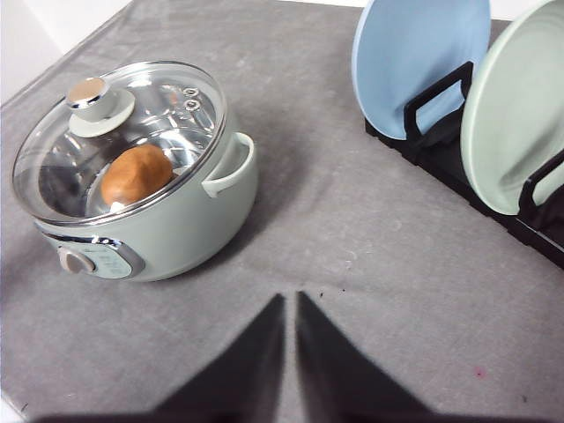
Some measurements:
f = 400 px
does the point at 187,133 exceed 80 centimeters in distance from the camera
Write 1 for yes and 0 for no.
0

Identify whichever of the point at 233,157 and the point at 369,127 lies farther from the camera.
the point at 369,127

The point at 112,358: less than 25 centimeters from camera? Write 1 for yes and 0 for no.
0

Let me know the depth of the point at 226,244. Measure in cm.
about 48.4 centimeters

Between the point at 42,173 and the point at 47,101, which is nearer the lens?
the point at 42,173

